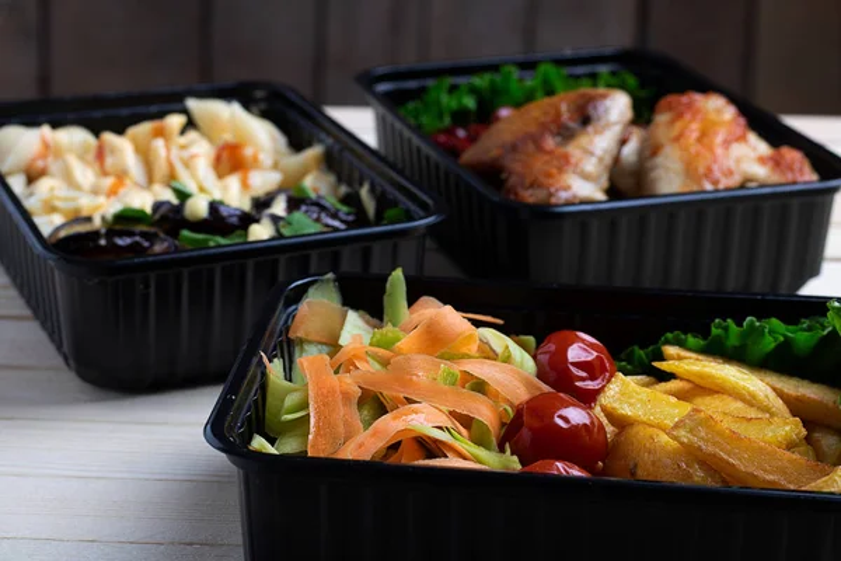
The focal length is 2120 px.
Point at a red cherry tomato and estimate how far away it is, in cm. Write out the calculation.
Position in the image: (555, 432)
Opposite edges: (509, 424), (606, 441)
Size in pixels = sqrt((606 - 509)^2 + (441 - 424)^2) = 98 px
Real size ≈ 3.0 cm
Depth = focal length * real size / size in pixels = 2120 * 3.0 / 98 = 64.9 cm
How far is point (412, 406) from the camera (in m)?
0.639
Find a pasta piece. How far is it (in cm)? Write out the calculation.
Position in the image: (154, 132)
Opposite edges: (131, 140), (185, 119)
Size in pixels = sqrt((185 - 131)^2 + (140 - 119)^2) = 58 px
Real size ≈ 2.5 cm
Depth = focal length * real size / size in pixels = 2120 * 2.5 / 58 = 91.4 cm
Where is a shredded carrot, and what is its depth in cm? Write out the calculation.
Position in the image: (432, 394)
Opposite edges: (351, 373), (498, 414)
Size in pixels = sqrt((498 - 351)^2 + (414 - 373)^2) = 153 px
Real size ≈ 4.7 cm
Depth = focal length * real size / size in pixels = 2120 * 4.7 / 153 = 65.1 cm
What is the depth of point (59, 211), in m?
0.839
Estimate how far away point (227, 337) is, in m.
0.766
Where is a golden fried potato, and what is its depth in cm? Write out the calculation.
Position in the image: (672, 410)
Opposite edges: (599, 397), (805, 436)
Size in pixels = sqrt((805 - 599)^2 + (436 - 397)^2) = 210 px
Real size ≈ 6.5 cm
Depth = focal length * real size / size in pixels = 2120 * 6.5 / 210 = 65.6 cm
